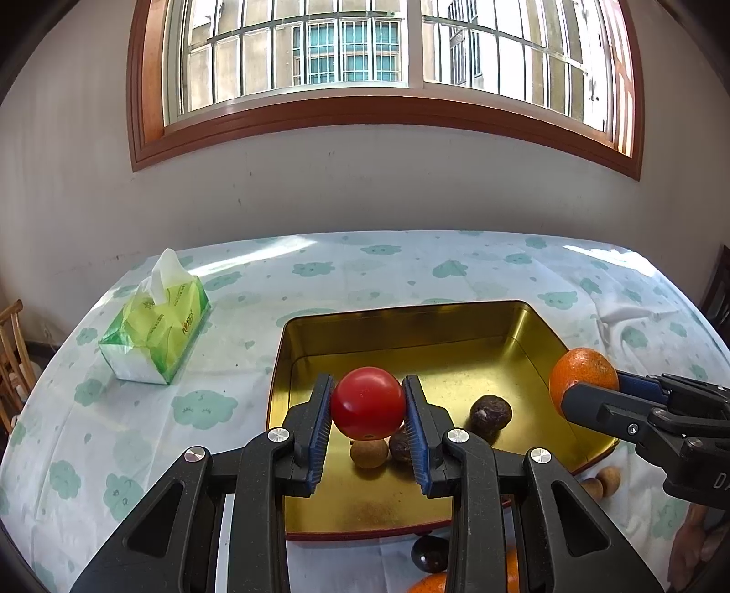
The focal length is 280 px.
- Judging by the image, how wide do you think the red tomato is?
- approximately 29 millimetres
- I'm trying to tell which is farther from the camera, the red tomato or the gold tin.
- the gold tin
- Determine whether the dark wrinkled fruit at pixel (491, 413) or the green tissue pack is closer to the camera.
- the dark wrinkled fruit
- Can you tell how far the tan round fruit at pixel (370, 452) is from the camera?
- approximately 167 millimetres
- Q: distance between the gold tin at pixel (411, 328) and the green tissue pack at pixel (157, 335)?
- approximately 252 millimetres
